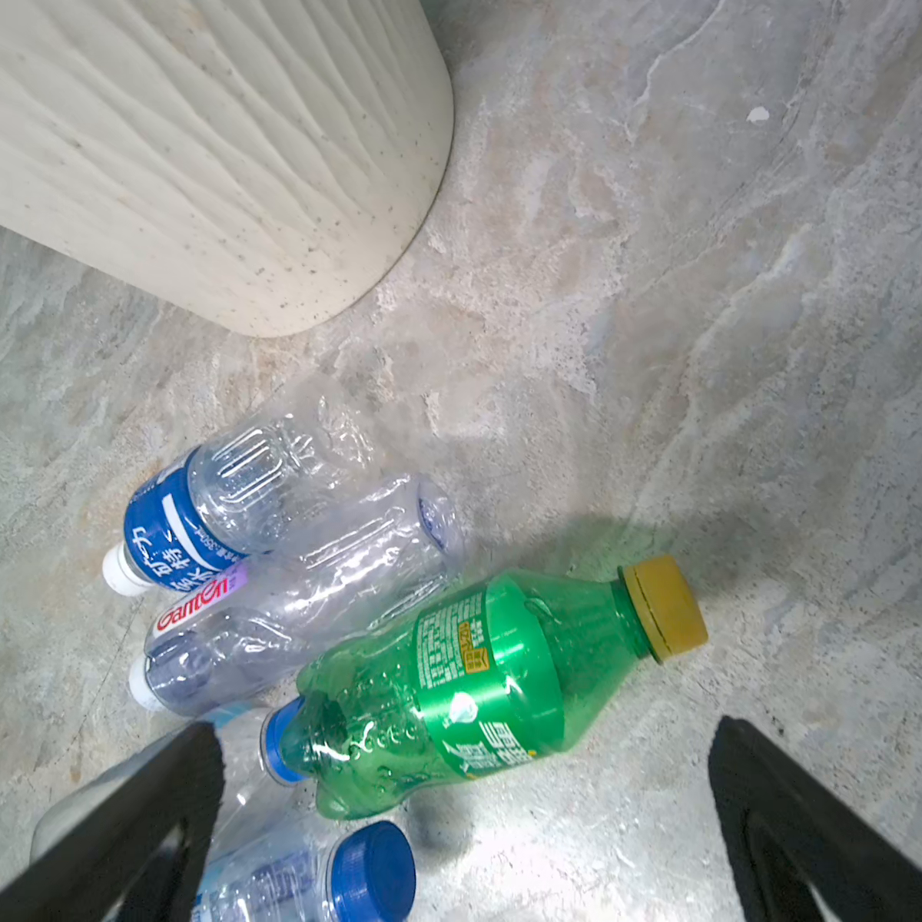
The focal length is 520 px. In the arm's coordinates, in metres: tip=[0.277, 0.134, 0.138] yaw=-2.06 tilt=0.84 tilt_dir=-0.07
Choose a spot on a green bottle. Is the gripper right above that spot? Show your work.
Green bottle: at (472, 686)
Spot straight below the gripper: (559, 691)
Gap right in the picture: about -0.027 m
Gap up in the picture: about 0.002 m
Picture right, in the arm's axes = (cos(yaw), sin(yaw)) = (cos(-2.06), sin(-2.06)) = (-0.470, -0.883)
Picture up, in the arm's axes = (-sin(yaw), cos(yaw)) = (0.883, -0.470)
Move = gap right * picture right + gap up * picture up = -0.027 * (-0.470, -0.883) + 0.002 * (0.883, -0.470) = (0.014, 0.023) m
Target = tip + move = (0.277, 0.134) + (0.014, 0.023) = (0.291, 0.157) m
Length of the move = sqrt(0.014^2 + 0.023^2) = 0.027 m
Lined up (within 0.02 m)? 0.027 >= 0.02, so no
